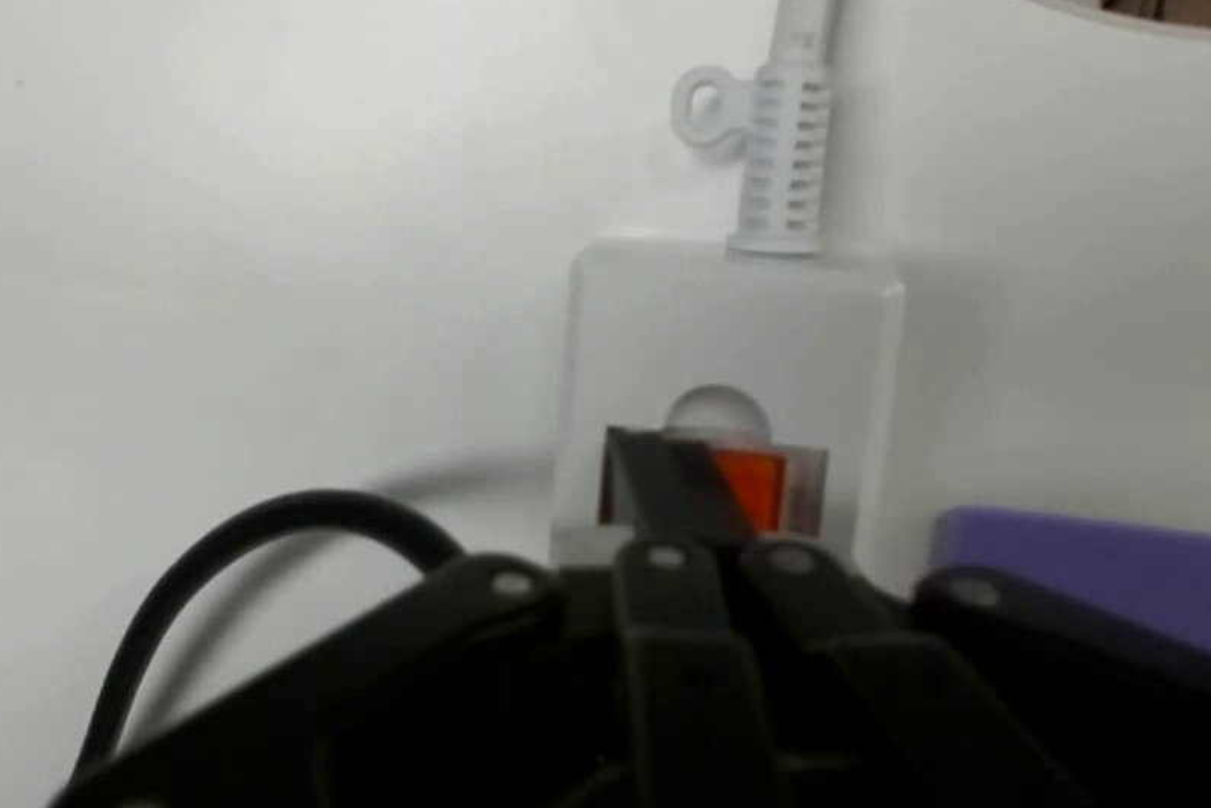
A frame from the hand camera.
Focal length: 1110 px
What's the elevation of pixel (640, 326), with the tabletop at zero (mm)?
25 millimetres
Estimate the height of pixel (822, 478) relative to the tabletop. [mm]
22 millimetres
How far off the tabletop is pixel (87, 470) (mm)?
0 millimetres
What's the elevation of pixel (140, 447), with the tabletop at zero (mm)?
0 millimetres
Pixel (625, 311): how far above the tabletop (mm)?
25 millimetres
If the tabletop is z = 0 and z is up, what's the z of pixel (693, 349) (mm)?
24 millimetres
